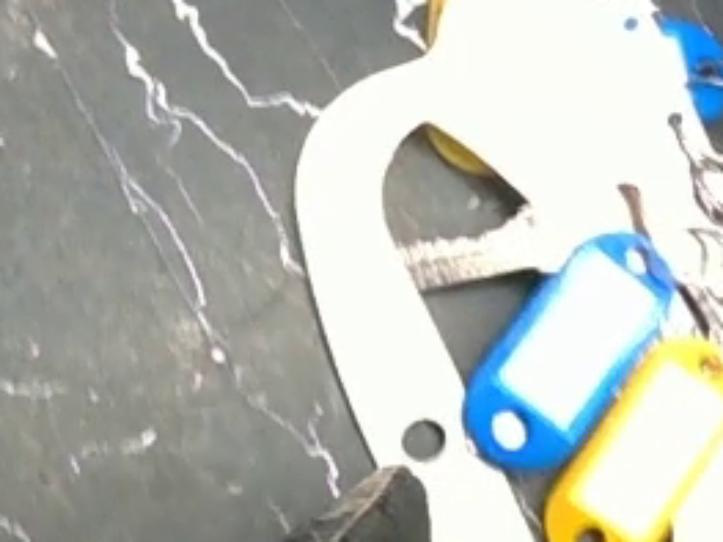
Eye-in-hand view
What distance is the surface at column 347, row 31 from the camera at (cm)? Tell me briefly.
Maybe 22.9 centimeters.
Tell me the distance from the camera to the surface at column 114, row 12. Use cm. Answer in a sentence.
That's 22.1 centimeters.
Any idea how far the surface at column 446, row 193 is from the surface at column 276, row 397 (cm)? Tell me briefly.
Straight line: 4.9 centimeters.
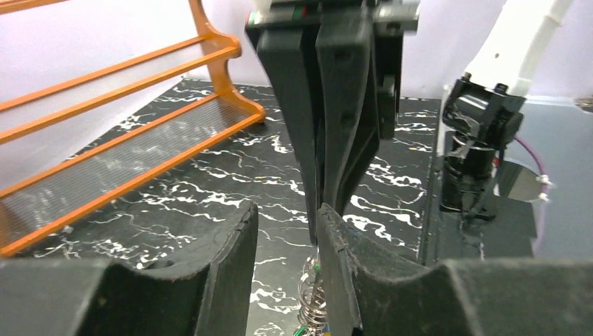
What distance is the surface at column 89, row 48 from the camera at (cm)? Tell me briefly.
Maybe 65.1 centimeters.
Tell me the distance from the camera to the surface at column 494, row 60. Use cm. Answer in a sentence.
That's 36.8 centimeters.
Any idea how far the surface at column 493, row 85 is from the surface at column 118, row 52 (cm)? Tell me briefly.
Straight line: 76.7 centimeters.
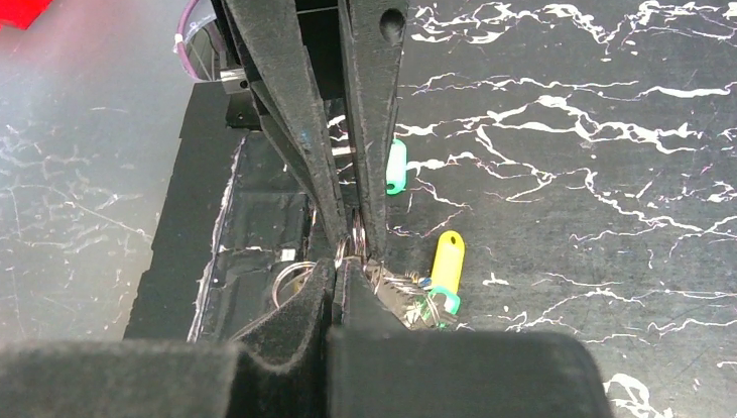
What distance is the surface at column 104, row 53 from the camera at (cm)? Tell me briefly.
Maybe 45.5 centimeters.
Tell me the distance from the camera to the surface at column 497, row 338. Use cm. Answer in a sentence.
That's 3.4 centimeters.
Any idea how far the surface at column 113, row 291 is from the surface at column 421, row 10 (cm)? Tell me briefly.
Straight line: 36.4 centimeters.
